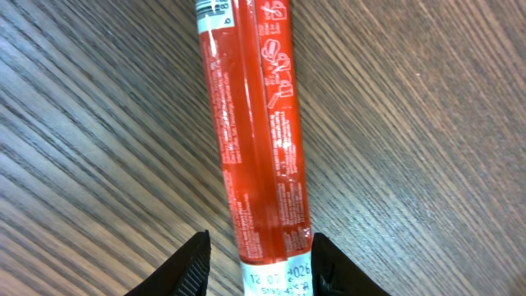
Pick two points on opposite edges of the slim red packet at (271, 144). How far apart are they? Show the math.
True size ≈ 2.6 cm
Edge pixels: (219, 150), (300, 142)
Apparent size = √((300 − 219)² + (150 − 142)²) = 81 px
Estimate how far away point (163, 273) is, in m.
0.064
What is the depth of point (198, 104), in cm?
9.6
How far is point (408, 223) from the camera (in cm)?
11.1
